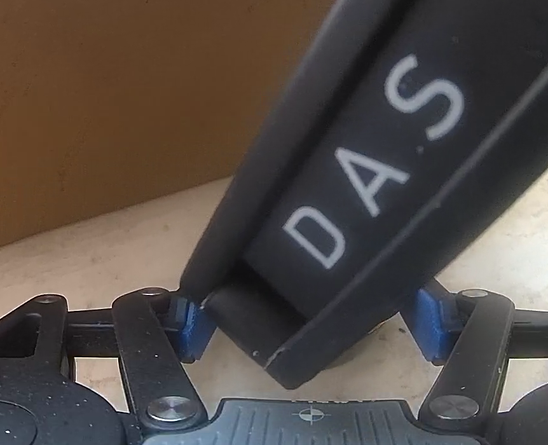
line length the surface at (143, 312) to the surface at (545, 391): 8.1 cm.
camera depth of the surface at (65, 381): 7.0 cm.
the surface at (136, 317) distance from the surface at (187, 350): 1.7 cm.
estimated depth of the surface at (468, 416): 6.1 cm.
